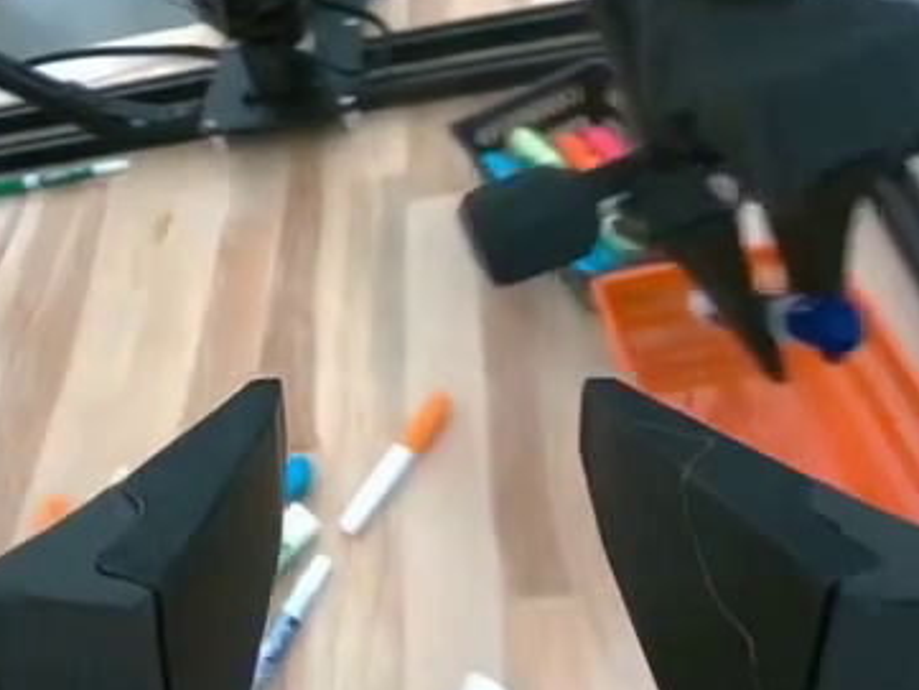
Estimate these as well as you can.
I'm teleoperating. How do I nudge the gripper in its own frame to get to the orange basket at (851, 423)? Right 0.215 m, then down 0.143 m, then forward 0.226 m
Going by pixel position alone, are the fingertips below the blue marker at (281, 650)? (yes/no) No
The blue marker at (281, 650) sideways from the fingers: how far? Left 0.044 m
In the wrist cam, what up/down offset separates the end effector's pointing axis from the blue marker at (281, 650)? Down 0.240 m
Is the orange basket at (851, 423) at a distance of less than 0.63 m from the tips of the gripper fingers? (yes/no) Yes
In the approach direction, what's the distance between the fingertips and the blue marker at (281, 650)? 0.191 m
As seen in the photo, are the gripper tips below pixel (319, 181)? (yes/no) Yes
